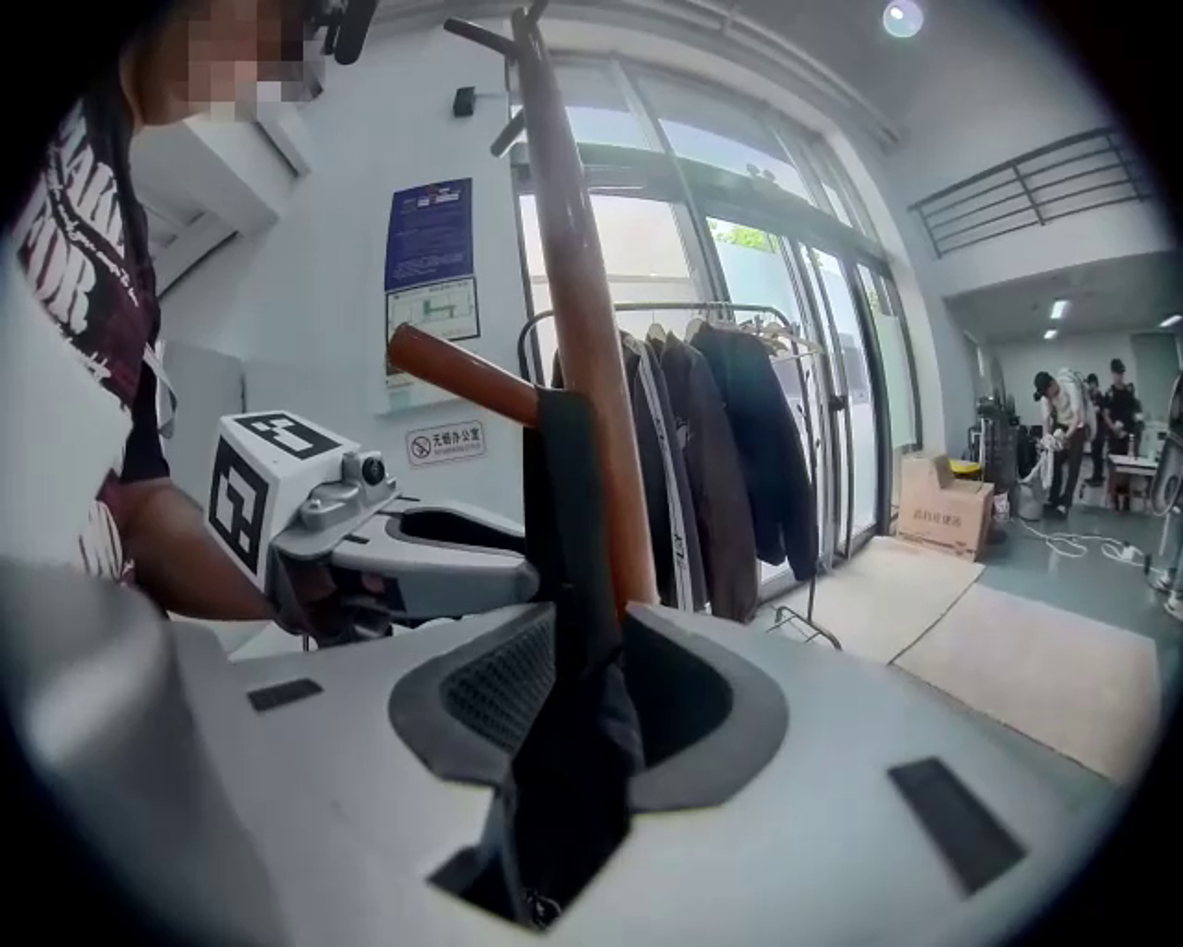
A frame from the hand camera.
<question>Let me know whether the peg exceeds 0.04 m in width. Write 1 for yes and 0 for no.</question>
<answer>0</answer>
